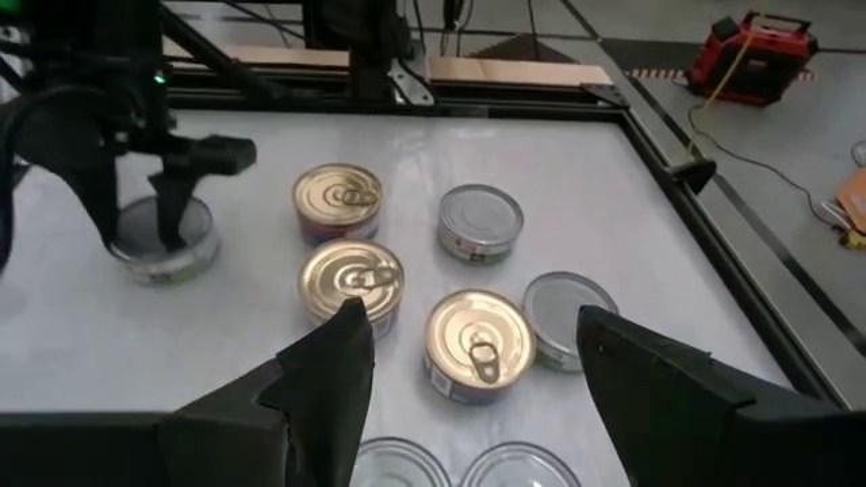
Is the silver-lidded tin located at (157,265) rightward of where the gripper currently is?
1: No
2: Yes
1: No
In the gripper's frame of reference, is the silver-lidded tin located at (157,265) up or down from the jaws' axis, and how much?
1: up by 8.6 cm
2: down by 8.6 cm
2: down by 8.6 cm
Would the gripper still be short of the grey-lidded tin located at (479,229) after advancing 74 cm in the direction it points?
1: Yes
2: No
2: No
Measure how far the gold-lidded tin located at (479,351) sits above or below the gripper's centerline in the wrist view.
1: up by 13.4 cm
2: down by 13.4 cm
2: down by 13.4 cm
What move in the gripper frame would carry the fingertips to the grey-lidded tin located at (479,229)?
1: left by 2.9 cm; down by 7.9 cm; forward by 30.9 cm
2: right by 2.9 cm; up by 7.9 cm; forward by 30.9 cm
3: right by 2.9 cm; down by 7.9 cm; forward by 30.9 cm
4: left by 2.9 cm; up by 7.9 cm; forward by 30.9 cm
3: right by 2.9 cm; down by 7.9 cm; forward by 30.9 cm
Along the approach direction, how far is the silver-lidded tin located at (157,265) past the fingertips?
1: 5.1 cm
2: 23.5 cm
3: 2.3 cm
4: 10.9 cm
2: 23.5 cm
